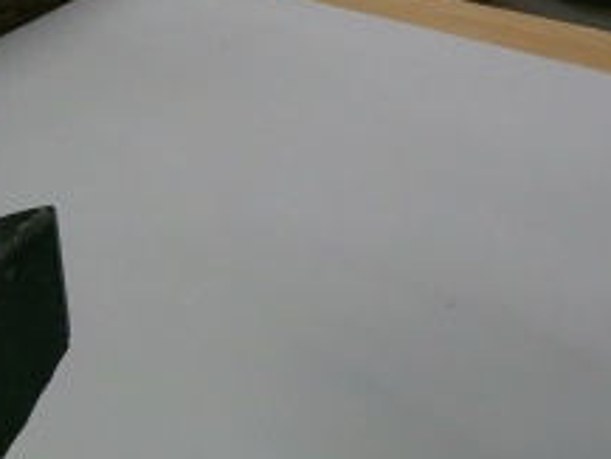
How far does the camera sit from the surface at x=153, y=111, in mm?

386mm or so.

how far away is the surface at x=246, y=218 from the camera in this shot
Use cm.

The depth is 31.2cm.

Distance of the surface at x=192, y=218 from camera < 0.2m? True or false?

False

